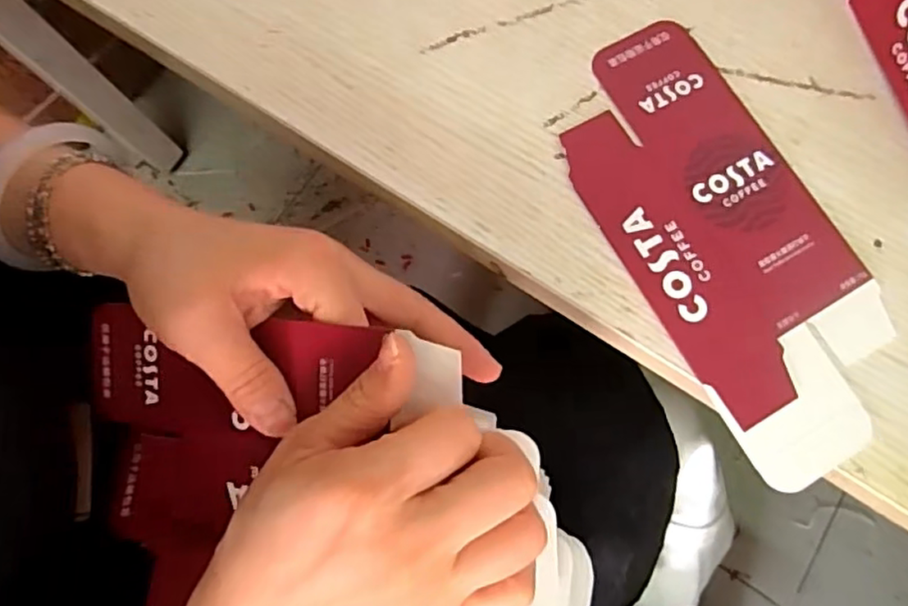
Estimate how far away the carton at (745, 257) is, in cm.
28.8
